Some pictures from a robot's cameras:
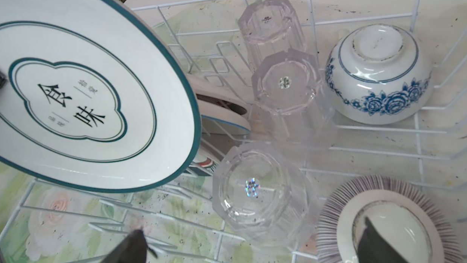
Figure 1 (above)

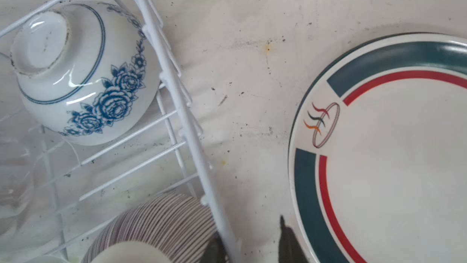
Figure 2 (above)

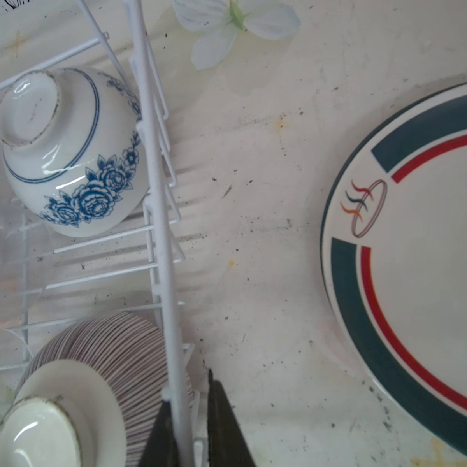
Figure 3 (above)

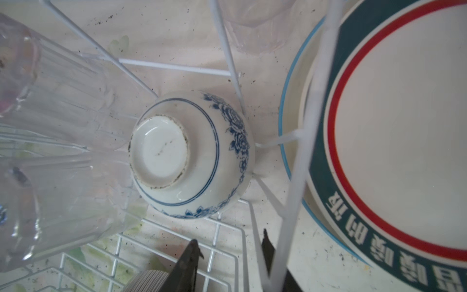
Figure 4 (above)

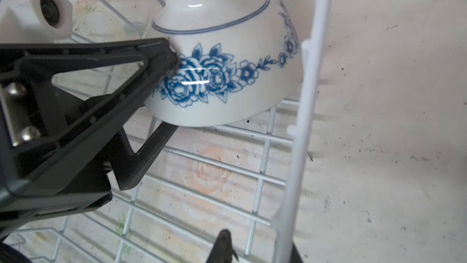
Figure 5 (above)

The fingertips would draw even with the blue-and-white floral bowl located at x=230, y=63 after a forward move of 0.068 meters.
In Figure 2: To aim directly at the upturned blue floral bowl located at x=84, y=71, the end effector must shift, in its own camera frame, up.
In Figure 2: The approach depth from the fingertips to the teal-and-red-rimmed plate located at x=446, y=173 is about 0.075 meters.
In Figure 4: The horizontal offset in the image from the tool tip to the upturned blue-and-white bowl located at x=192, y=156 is 0.022 meters left.
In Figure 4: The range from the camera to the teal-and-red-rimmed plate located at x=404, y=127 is 0.118 meters.
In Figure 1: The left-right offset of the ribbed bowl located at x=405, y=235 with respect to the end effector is 0.107 meters right.
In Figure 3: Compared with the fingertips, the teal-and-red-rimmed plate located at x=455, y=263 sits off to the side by 0.151 meters right.
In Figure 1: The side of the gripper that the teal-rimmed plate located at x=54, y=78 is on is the left.
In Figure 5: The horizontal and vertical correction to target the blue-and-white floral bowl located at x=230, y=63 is 0.010 meters left and 0.042 meters up.
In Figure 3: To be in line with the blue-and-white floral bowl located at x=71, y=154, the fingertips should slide 0.068 meters left.
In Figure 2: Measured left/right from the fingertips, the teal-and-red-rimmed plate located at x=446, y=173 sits 0.140 meters right.
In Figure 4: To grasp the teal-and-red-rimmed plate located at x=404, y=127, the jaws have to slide right.
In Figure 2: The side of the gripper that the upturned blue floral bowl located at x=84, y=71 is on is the left.
